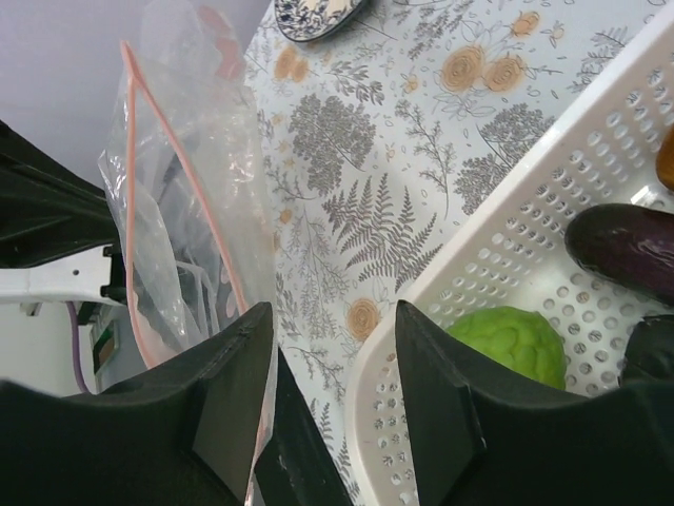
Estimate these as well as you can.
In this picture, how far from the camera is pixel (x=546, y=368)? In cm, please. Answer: 22.2
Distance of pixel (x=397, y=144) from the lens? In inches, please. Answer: 15.3
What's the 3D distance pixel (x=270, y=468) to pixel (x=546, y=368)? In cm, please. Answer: 34.4
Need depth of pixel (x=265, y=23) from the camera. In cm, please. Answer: 59.8
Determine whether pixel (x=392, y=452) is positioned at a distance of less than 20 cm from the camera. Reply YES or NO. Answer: NO.
